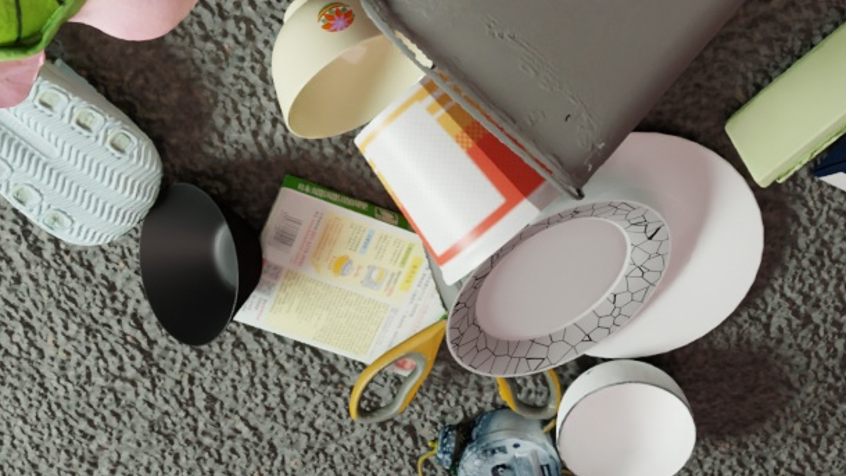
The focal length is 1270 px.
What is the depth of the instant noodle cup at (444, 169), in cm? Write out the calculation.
Edges: (391, 103), (506, 242)
True span: about 12.9 cm
Apparent span = sqrt((506 - 391)^2 + (242 - 103)^2) = 180 px
Depth = focal length * true span / apparent span = 1270 * 12.9 / 180 = 91.0 cm
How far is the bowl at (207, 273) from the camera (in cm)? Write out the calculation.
Edges: (192, 184), (192, 345)
True span: about 12.3 cm
Apparent span = 345 - 184 = 161 px
Depth = focal length * true span / apparent span = 1270 * 12.3 / 161 = 97.0 cm
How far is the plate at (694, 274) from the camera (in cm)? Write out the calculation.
Edges: (647, 131), (647, 357)
True span: about 17.8 cm
Apparent span = 357 - 131 = 226 px
Depth = focal length * true span / apparent span = 1270 * 17.8 / 226 = 100.0 cm
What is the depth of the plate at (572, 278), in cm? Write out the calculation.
Edges: (452, 357), (665, 221)
True span: about 19.2 cm
Apparent span = sqrt((665 - 452)^2 + (357 - 221)^2) = 253 px
Depth = focal length * true span / apparent span = 1270 * 19.2 / 253 = 96.4 cm
